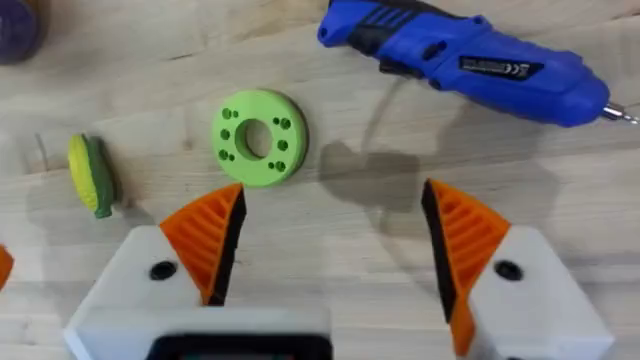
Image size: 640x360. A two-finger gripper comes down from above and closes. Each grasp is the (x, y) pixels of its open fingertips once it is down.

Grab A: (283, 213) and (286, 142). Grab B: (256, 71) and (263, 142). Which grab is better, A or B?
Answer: B

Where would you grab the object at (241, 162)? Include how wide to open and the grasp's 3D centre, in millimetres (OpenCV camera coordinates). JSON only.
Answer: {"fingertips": [[207, 141], [268, 142]], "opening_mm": 66, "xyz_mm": [-84, -31, 351]}

